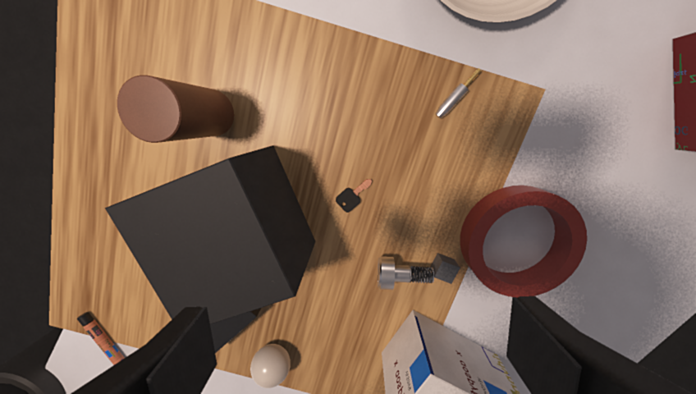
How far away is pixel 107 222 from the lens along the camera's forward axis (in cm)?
29.5

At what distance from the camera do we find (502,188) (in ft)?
0.886

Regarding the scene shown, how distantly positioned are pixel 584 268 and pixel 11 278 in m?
1.788

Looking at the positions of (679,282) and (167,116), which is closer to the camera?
(167,116)

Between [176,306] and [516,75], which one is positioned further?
[516,75]

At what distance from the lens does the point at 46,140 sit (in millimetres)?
1012

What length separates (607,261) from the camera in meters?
0.286

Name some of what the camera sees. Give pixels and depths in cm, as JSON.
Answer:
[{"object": "key", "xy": [351, 196], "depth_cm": 27.5}, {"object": "cylinder", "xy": [172, 110], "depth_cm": 18.4}, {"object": "block", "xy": [445, 268], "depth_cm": 27.4}, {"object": "bolt", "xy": [400, 273], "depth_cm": 27.3}, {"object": "box", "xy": [220, 236], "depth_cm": 19.0}, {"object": "plug", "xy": [455, 96], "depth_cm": 24.4}]

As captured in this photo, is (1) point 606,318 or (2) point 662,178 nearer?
(2) point 662,178

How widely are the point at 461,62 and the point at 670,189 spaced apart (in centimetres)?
22.2

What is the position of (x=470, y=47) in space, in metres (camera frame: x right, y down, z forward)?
(0.101, -0.123, 0.243)

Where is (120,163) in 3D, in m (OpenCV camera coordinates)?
(-0.215, -0.031, 0.279)

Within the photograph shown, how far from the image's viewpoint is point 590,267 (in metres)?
0.288

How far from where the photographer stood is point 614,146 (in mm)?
259

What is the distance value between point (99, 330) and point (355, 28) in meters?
0.403

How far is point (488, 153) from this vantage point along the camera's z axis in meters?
0.264

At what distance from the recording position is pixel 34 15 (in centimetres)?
91.4

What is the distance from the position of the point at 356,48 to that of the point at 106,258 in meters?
0.323
